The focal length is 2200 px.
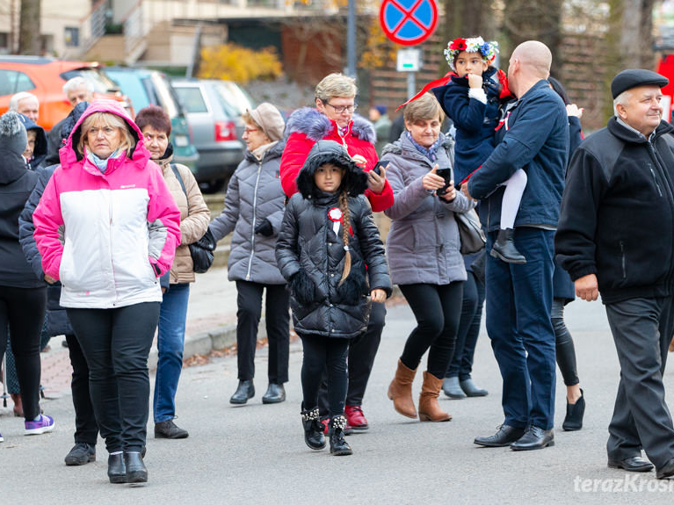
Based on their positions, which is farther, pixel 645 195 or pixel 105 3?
pixel 105 3

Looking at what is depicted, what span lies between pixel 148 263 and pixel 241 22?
67514 millimetres

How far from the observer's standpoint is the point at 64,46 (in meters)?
76.5

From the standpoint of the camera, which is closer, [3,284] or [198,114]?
[3,284]

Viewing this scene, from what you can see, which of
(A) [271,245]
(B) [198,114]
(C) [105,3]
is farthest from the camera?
(C) [105,3]

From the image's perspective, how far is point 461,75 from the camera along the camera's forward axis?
11.7 m

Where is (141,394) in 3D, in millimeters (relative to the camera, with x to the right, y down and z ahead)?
(-963, 700, 10821)

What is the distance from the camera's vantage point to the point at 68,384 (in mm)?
16272

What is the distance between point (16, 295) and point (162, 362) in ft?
3.27

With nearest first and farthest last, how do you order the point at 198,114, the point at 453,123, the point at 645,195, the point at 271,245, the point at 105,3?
the point at 645,195
the point at 453,123
the point at 271,245
the point at 198,114
the point at 105,3

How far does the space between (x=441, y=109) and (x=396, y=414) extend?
78.9 inches

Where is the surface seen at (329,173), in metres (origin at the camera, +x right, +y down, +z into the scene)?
(-0.04, -0.42, 11.69)

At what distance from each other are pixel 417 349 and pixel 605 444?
1880mm

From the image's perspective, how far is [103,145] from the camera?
10780mm

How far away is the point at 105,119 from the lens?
10.9m

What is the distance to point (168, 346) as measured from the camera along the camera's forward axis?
13080 mm

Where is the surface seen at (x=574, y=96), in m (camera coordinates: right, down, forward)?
(7.03, -4.63, 65.13)

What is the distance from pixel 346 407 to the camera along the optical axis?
510 inches

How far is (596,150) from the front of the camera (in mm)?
10089

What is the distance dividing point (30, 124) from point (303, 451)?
3596mm

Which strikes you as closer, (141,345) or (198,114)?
(141,345)

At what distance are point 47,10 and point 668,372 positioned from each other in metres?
61.3

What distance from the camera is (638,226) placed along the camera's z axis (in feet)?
32.8
